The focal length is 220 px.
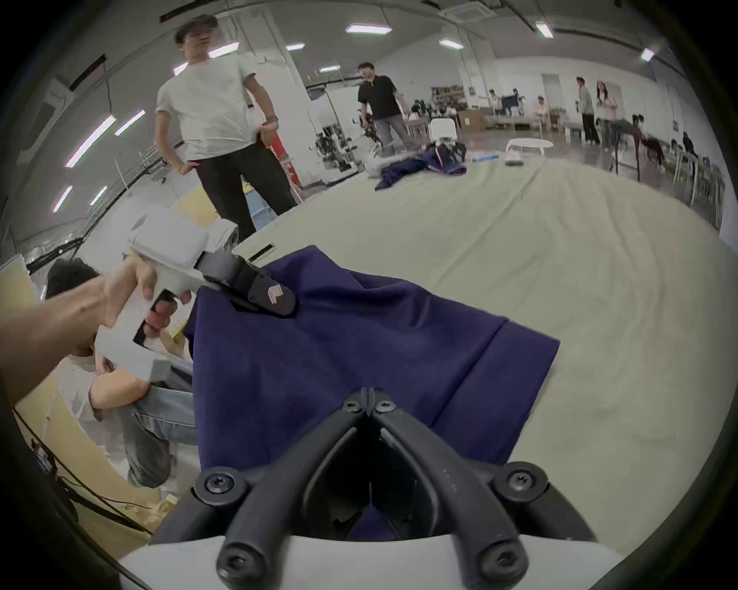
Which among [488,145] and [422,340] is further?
[488,145]

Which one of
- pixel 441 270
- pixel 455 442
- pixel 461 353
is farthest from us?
pixel 441 270

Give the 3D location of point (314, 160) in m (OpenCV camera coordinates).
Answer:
(-1.000, -2.456, 3.423)

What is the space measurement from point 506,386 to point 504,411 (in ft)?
0.06

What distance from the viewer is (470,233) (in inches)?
12.63

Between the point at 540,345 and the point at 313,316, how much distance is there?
0.23 m

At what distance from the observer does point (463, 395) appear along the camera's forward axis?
13.2 cm

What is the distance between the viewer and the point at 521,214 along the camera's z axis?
1.031ft

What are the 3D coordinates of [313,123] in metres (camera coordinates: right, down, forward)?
(-1.083, -3.373, 3.337)

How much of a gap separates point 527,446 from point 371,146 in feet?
14.71

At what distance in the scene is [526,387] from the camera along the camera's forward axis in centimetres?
11.7

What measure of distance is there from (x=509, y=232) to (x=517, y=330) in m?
0.21

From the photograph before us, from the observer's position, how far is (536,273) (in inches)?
8.56

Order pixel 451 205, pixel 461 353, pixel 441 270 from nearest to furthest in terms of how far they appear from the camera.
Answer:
pixel 461 353 → pixel 441 270 → pixel 451 205

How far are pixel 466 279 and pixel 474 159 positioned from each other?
709mm

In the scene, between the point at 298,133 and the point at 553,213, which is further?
the point at 298,133

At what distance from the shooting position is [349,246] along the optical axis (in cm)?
42.8

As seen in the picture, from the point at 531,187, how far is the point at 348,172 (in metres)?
3.46

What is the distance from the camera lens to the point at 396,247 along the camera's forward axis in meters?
0.36

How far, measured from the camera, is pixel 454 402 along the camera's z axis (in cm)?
13.1

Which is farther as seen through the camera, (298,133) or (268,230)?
(298,133)

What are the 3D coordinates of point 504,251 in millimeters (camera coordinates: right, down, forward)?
(189, -62, 263)

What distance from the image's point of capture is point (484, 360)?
0.14 m
